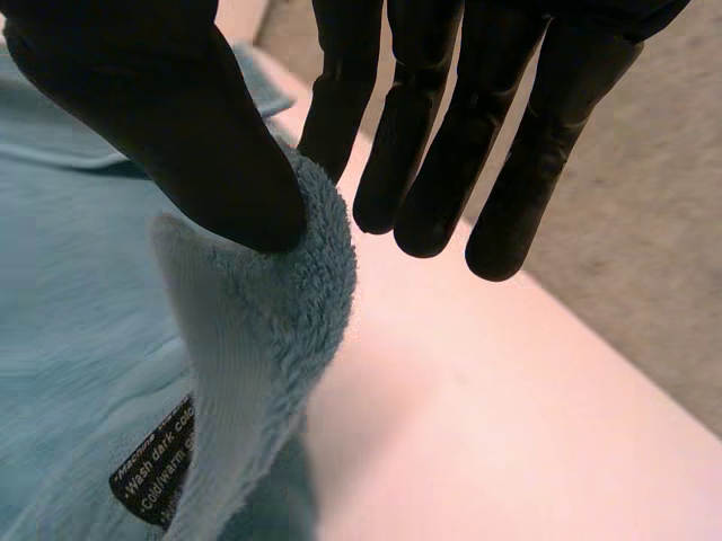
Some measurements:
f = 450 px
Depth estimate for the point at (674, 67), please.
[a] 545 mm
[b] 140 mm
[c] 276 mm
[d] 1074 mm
[a] 545 mm

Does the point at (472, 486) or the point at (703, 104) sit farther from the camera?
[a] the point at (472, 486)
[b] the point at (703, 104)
[b] the point at (703, 104)

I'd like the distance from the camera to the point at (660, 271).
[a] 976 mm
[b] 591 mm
[b] 591 mm

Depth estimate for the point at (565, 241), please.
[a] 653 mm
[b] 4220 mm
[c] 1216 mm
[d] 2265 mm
[a] 653 mm

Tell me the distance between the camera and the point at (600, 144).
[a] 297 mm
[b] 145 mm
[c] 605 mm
[c] 605 mm

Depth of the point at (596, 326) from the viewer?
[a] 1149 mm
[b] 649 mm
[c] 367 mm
[b] 649 mm

